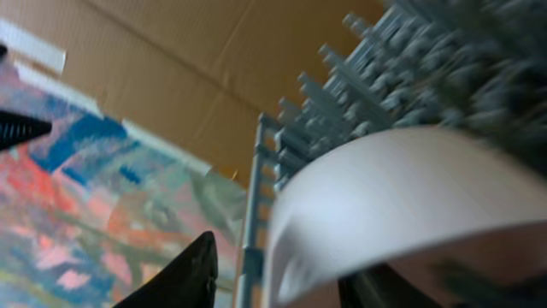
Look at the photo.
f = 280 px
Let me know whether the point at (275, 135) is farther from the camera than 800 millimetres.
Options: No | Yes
No
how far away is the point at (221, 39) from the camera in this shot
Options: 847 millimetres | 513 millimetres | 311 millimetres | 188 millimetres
513 millimetres
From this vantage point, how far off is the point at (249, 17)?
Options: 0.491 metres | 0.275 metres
0.491 metres
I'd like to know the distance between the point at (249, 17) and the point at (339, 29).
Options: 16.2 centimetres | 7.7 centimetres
16.2 centimetres
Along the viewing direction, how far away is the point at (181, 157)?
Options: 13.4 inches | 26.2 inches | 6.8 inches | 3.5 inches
26.2 inches
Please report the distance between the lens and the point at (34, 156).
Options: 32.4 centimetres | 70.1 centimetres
70.1 centimetres
